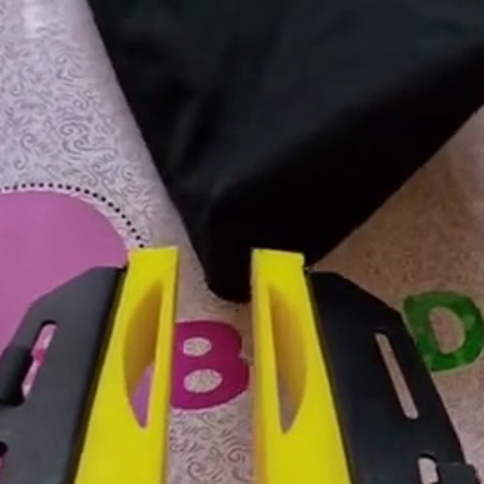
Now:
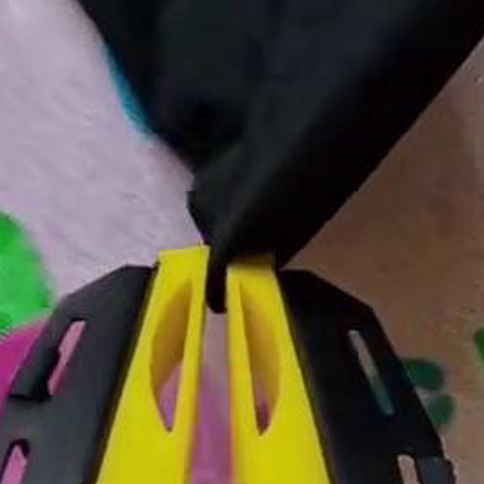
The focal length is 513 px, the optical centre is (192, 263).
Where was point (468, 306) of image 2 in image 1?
[402, 271]
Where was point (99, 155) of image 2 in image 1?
[67, 57]
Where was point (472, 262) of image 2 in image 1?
[408, 231]
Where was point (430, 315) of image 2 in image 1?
[362, 271]
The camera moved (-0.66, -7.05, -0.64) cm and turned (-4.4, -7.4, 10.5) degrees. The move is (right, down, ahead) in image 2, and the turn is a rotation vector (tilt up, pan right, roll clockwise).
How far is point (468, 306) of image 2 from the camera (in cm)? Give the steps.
Same point in image 1: (402, 271)
Lens distortion: too large to triangulate
Depth ≈ 28.7 cm
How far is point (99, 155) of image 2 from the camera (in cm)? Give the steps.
Same point in image 1: (67, 57)
Lens distortion: too large to triangulate
Depth ≈ 29.8 cm
